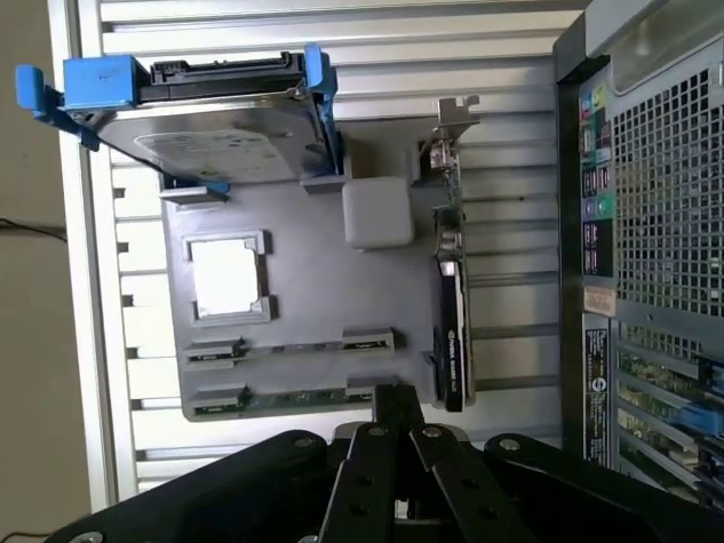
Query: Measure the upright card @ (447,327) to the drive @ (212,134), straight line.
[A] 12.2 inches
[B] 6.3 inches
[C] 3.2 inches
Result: B
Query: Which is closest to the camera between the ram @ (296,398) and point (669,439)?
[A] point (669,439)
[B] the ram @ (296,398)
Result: A
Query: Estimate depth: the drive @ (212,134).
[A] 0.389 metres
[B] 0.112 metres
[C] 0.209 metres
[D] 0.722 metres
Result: C
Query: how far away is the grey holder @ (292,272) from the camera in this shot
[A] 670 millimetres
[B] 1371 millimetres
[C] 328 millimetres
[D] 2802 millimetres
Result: C
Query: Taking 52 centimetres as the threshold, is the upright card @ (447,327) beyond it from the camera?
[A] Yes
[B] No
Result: B
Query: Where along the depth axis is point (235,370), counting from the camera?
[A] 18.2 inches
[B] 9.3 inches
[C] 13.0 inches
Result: C
